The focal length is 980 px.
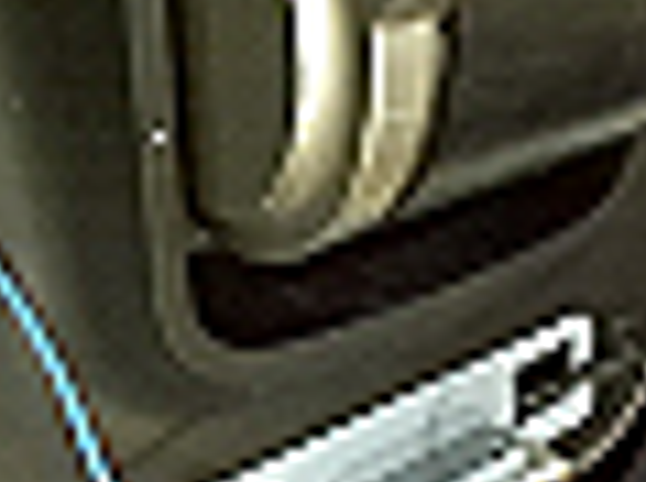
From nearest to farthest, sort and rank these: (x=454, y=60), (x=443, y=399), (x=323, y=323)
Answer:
(x=454, y=60) → (x=323, y=323) → (x=443, y=399)

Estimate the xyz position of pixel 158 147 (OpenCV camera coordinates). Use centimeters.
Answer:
(-4.0, -2.2, 23.9)

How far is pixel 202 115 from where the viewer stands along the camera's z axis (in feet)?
0.782

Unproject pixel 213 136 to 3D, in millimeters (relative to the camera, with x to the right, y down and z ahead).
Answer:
(-26, -25, 236)

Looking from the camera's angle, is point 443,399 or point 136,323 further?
point 443,399

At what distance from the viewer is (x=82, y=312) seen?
26.9cm

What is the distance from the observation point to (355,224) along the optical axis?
0.760 feet

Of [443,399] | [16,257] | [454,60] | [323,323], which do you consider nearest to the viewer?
[454,60]

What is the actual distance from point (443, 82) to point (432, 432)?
0.639ft

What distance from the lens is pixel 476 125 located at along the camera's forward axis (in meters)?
0.226

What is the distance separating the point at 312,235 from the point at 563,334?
21.3cm

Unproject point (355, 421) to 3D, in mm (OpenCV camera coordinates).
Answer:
(12, 65, 349)

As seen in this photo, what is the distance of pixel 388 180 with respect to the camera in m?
0.221

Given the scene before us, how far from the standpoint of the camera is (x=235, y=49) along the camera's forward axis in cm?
22.0

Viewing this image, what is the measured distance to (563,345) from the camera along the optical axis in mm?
415

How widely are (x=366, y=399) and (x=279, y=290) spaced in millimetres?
64

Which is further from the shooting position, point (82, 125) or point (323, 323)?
point (323, 323)

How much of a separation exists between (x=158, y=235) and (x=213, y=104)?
1.47 inches

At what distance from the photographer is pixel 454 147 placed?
22.7 centimetres

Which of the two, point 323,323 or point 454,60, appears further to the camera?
point 323,323

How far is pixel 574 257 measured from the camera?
1.342ft

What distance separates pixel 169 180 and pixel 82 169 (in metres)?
0.023

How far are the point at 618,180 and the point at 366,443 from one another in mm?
134
